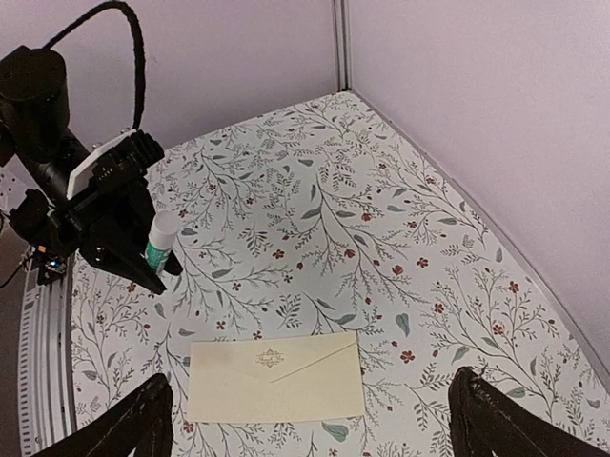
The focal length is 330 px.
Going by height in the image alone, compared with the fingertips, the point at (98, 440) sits lower.
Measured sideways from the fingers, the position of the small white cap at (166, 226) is 98 millimetres to the left.
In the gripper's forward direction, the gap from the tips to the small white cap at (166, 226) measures 131 millimetres.
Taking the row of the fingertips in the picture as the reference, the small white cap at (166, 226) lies above it.
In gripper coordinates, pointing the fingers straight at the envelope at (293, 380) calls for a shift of 16 millimetres to the left and 235 millimetres down.
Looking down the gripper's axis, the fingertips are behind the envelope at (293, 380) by 188 millimetres.
